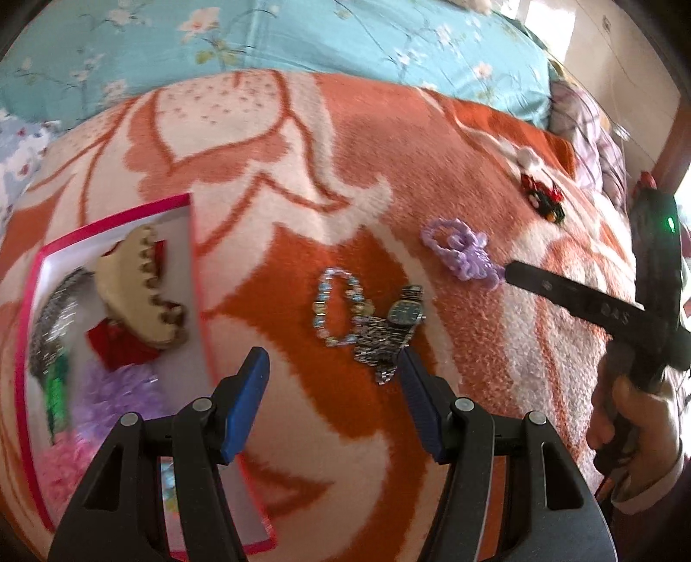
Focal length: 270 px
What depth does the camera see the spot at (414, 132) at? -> 34.7 centimeters
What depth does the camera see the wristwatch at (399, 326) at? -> 20.4 centimeters
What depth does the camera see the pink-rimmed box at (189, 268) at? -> 19.0 centimeters
